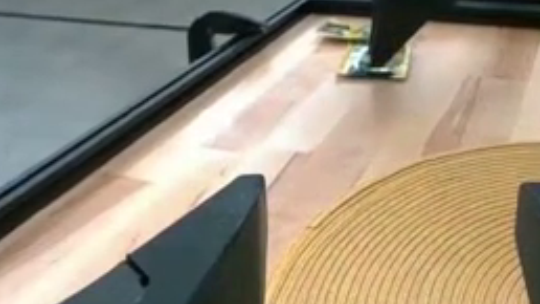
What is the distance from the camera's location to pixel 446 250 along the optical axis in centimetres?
36.9

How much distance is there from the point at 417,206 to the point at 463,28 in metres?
0.333

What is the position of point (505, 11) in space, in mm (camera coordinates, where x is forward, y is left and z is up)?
(688, -250, 148)

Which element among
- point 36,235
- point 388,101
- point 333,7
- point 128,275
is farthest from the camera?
point 333,7

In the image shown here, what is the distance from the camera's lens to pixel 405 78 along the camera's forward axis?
0.584 meters

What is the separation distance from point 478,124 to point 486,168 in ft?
0.237

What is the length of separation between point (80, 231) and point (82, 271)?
41 millimetres

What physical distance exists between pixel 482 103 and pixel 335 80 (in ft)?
0.426

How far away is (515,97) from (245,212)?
488mm

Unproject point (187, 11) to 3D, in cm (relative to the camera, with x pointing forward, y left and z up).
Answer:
(331.0, 39.4, 68.7)

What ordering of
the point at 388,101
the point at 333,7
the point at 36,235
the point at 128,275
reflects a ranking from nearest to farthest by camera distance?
the point at 128,275, the point at 36,235, the point at 388,101, the point at 333,7

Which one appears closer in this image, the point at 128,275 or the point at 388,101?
the point at 128,275

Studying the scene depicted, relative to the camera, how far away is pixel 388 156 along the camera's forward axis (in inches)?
18.58

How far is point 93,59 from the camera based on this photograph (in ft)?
9.425

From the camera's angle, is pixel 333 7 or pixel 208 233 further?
pixel 333 7

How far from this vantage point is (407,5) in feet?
1.746

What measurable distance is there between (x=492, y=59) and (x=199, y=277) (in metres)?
0.577

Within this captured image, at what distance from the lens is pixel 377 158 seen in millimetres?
471

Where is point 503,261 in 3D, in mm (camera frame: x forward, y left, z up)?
(359, -126, -58)

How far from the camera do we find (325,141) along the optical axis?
0.500 metres

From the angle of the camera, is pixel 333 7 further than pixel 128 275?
Yes

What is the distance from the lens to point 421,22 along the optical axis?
53.8 centimetres

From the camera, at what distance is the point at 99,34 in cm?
312.0
